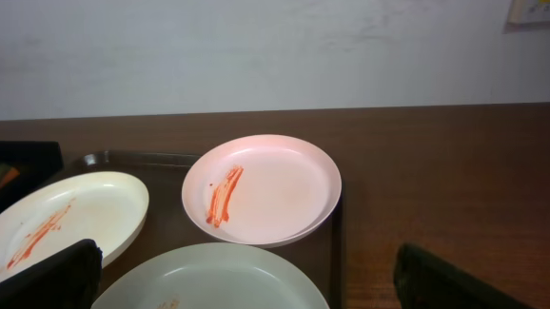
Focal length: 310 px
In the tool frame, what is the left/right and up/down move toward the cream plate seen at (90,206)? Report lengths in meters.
Left by 0.205 meters / down by 0.172 meters

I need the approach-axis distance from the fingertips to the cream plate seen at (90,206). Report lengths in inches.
10.2 inches

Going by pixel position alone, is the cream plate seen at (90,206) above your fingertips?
Yes

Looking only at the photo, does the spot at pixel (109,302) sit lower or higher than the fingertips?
Lower

